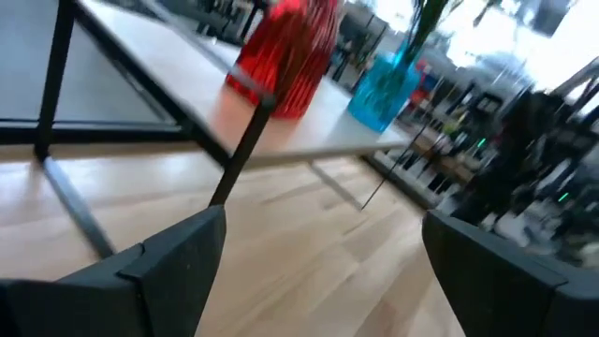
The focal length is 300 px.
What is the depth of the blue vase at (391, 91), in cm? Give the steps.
Physical span ≈ 6.6 cm
Endpoints: (365, 75), (407, 101)
Span in pixels = sqrt((407 - 365)^2 + (101 - 75)^2) = 49 px
Distance = focal length * physical span / span in pixels = 300 * 6.6 / 49 = 40.4 cm
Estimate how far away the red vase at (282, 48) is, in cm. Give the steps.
Physical span ≈ 5.9 cm
Endpoints: (252, 34), (324, 68)
Span in pixels = sqrt((324 - 252)^2 + (68 - 34)^2) = 80 px
Distance = focal length * physical span / span in pixels = 300 * 5.9 / 80 = 22.1 cm
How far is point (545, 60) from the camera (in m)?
1.787
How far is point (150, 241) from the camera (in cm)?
7.5
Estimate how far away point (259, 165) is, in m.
0.168
